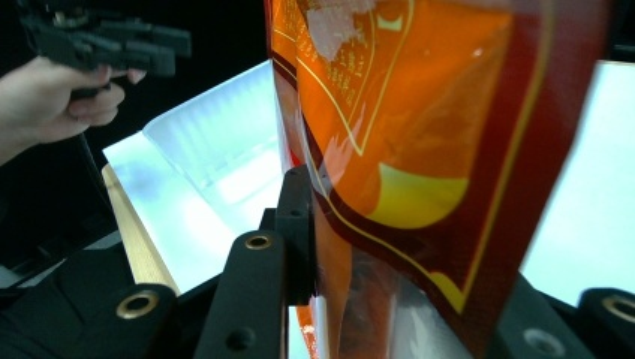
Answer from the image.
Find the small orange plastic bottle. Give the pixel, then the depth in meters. I can't tell, because I don't see any small orange plastic bottle.
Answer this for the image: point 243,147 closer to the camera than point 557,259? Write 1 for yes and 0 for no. 0
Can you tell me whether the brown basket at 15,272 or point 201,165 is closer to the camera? I can't spot any brown basket.
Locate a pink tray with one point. There isn't a pink tray in this view.
